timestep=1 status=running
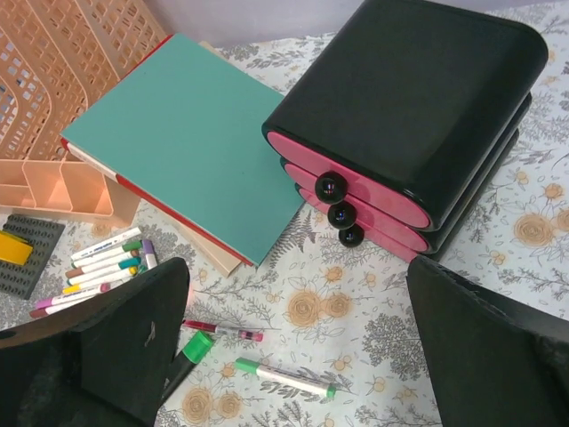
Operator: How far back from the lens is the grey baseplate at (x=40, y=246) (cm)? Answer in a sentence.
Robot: The depth of the grey baseplate at (x=40, y=246) is 64.0cm.
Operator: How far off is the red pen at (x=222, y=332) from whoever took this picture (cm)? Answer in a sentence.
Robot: The range from the camera to the red pen at (x=222, y=332) is 47.6cm.
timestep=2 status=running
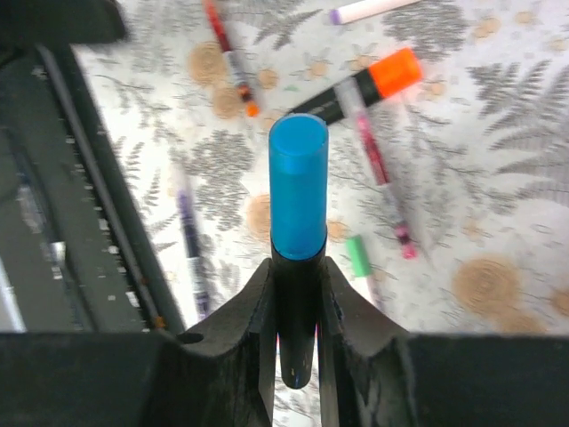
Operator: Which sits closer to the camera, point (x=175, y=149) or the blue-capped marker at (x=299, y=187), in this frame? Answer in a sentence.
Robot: Of point (x=175, y=149) and the blue-capped marker at (x=299, y=187), the camera is closer to the blue-capped marker at (x=299, y=187).
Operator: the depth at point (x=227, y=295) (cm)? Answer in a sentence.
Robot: Point (x=227, y=295) appears at a camera distance of 32.4cm.
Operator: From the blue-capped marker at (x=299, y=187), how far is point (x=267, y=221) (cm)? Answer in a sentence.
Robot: The blue-capped marker at (x=299, y=187) and point (x=267, y=221) are 22.6cm apart.
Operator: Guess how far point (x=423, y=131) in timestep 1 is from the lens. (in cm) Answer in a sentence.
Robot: The scene depth at point (x=423, y=131) in timestep 1 is 30.6cm.
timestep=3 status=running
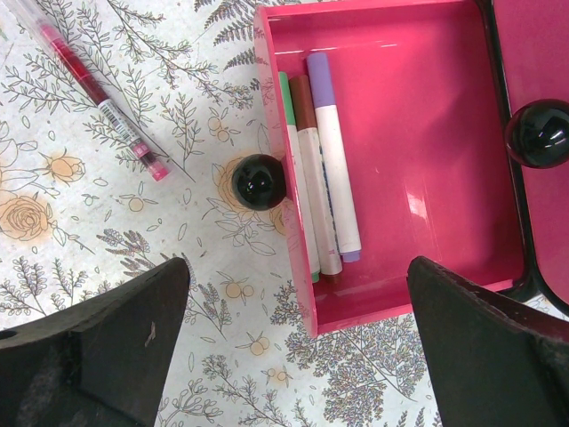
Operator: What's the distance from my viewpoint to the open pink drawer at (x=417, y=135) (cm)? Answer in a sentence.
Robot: In camera coordinates, the open pink drawer at (x=417, y=135) has a depth of 24.1cm.
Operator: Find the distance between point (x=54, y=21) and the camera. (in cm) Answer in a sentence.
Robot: Point (x=54, y=21) has a depth from the camera of 24.5cm.
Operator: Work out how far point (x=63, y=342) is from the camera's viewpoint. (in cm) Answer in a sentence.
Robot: The z-distance from the camera to point (x=63, y=342) is 7.3cm.
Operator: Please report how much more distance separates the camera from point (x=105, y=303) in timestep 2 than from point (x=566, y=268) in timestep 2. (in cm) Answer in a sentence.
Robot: From the viewpoint, point (x=105, y=303) in timestep 2 is farther than point (x=566, y=268) in timestep 2 by approximately 8.9cm.
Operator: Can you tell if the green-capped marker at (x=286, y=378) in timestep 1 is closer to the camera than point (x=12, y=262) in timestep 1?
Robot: yes
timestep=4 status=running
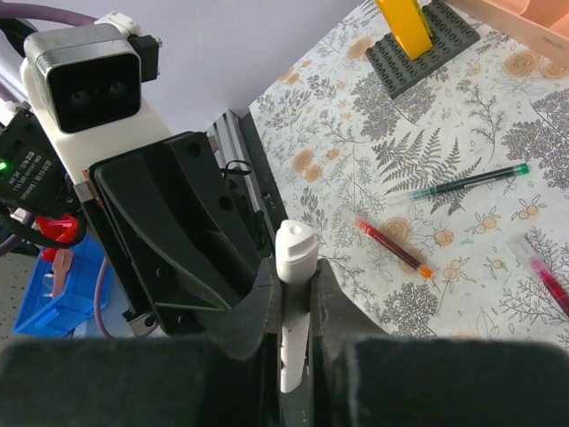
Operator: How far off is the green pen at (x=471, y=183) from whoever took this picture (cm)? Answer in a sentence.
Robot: The camera is separated from the green pen at (x=471, y=183) by 38.0cm.
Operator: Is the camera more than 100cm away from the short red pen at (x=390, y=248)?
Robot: no
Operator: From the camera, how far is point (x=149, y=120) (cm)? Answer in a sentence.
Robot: The camera sees point (x=149, y=120) at a depth of 21.0cm.
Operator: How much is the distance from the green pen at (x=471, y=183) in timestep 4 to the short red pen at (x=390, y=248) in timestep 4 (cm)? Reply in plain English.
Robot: Straight-line distance, the green pen at (x=471, y=183) in timestep 4 to the short red pen at (x=390, y=248) in timestep 4: 10.4cm.
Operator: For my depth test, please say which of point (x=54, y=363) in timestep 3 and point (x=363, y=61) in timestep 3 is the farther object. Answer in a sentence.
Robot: Between point (x=54, y=363) in timestep 3 and point (x=363, y=61) in timestep 3, the more distant from the lens is point (x=363, y=61) in timestep 3.
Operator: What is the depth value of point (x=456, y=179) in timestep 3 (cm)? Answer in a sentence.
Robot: The scene depth at point (x=456, y=179) in timestep 3 is 24.6cm.
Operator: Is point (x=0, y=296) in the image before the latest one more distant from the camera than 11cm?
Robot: yes
